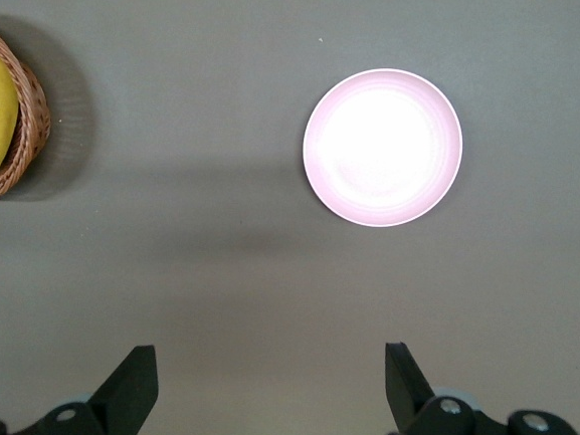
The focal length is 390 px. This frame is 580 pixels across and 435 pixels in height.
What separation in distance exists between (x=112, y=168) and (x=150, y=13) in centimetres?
21.3

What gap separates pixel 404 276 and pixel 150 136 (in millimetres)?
403

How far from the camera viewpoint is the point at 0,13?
1.691 feet

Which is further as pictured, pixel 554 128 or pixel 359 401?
pixel 359 401

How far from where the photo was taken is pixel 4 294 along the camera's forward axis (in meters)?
0.618

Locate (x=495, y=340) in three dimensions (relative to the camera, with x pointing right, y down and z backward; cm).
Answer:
(29.3, 17.6, -55.1)

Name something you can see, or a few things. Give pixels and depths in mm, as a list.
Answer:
- pink plate (383, 148): 498 mm

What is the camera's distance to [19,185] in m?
0.572

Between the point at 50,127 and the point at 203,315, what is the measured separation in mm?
347

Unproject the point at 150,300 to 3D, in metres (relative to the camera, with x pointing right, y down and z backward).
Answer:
(-0.211, 0.126, -0.593)

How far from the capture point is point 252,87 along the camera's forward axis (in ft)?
1.654

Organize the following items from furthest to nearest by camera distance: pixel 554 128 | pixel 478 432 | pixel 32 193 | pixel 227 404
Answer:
pixel 227 404 → pixel 32 193 → pixel 554 128 → pixel 478 432

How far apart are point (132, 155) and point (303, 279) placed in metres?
0.297

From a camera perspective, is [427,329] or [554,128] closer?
[554,128]

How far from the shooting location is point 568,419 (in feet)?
1.867

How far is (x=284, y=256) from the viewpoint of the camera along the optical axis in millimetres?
554

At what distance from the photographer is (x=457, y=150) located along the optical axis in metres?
0.479

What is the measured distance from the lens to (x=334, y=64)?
0.487 m
